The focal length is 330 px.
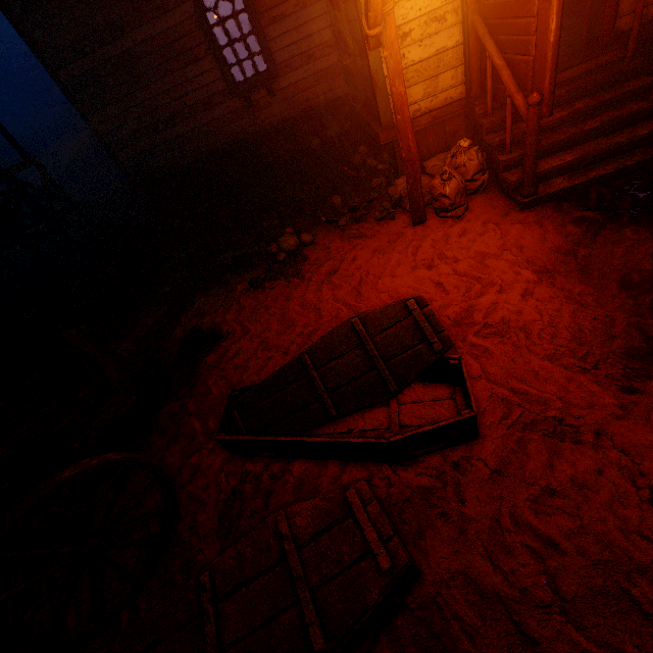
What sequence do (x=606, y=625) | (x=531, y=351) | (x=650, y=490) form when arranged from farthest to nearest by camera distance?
(x=531, y=351) > (x=650, y=490) > (x=606, y=625)

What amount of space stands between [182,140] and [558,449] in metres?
9.50

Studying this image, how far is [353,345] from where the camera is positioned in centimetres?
262

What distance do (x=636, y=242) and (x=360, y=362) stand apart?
9.34ft

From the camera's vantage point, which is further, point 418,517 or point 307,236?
point 307,236

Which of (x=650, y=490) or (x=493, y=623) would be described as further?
(x=650, y=490)

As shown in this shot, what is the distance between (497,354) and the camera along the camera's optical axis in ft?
8.90

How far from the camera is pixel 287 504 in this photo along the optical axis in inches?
96.0

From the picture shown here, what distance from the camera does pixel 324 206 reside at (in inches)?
227

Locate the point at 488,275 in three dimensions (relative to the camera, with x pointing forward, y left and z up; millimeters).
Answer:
(3379, -1674, 523)

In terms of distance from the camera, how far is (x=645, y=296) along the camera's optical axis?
2639 mm

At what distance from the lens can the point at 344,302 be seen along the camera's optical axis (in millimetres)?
3877

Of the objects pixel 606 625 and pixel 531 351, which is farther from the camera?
pixel 531 351

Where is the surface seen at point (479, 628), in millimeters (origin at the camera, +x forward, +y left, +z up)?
(1665, -778, -1538)

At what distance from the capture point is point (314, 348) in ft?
8.92

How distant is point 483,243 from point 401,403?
2268 mm

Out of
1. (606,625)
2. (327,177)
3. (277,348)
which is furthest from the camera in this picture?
(327,177)

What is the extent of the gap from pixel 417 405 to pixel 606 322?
1.62 metres

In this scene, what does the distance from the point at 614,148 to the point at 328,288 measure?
145 inches

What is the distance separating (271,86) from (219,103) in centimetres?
128

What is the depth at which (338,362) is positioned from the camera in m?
2.65

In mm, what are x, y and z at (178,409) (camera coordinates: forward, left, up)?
(3545, 1612, -903)

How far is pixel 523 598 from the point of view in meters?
1.68
